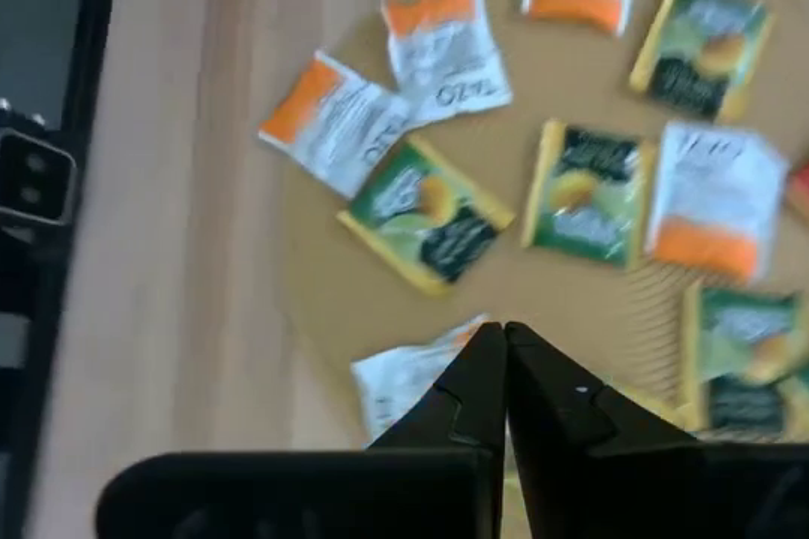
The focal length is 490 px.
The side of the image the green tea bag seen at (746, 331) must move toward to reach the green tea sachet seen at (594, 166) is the left.
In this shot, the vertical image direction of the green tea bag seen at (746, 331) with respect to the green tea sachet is down.
